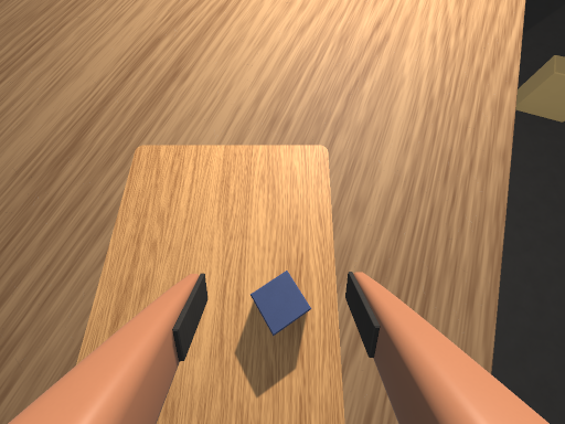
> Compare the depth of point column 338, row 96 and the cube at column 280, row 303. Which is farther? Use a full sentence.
Of the pair point column 338, row 96 and the cube at column 280, row 303, the one farther out is point column 338, row 96.
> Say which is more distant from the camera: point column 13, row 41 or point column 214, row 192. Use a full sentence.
From the camera's viewpoint, the farther of point column 13, row 41 and point column 214, row 192 is point column 13, row 41.
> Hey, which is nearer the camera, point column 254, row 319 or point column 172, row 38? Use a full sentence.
Between point column 172, row 38 and point column 254, row 319, the nearer to the camera turns out to be point column 254, row 319.
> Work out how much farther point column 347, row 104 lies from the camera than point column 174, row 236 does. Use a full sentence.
The depth offset of point column 347, row 104 relative to point column 174, row 236 is 6.0 centimeters.
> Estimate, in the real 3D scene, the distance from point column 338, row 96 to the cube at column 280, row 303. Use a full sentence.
The Euclidean distance from point column 338, row 96 to the cube at column 280, row 303 measures 26.9 centimeters.
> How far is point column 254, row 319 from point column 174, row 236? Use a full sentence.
Taking depth into account, point column 254, row 319 and point column 174, row 236 are 11.8 centimeters apart.
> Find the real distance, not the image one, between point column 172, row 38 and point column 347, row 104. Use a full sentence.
The 3D distance between point column 172, row 38 and point column 347, row 104 comes to 28.5 centimeters.
